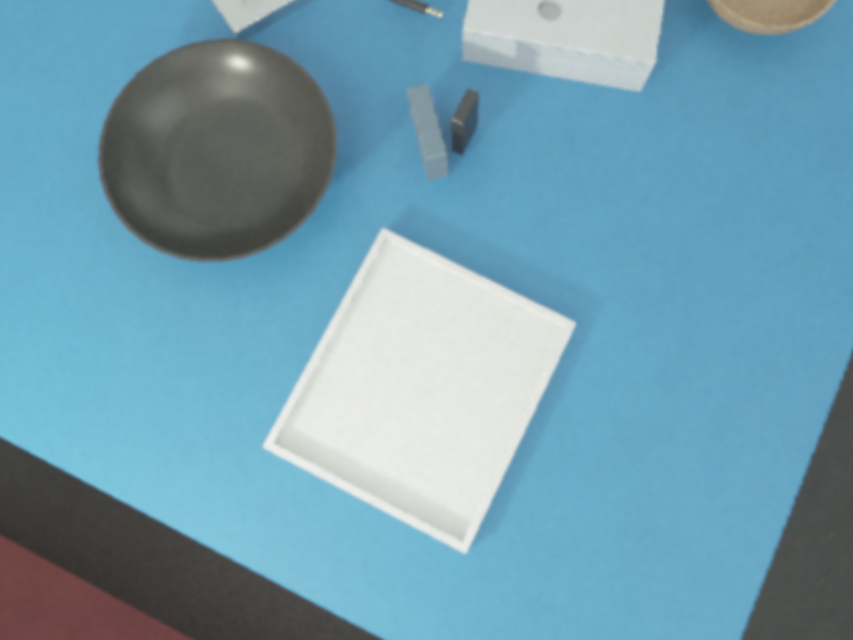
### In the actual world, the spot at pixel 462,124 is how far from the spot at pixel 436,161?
3.3 cm

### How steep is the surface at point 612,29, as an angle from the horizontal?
0°

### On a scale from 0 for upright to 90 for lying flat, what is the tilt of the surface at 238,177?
90°

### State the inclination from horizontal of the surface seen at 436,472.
0°

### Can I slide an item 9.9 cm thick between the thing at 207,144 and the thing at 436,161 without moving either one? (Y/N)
N

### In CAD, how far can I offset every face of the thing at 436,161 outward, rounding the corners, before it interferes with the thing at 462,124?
0.8 cm

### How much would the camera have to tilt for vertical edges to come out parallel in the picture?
80°

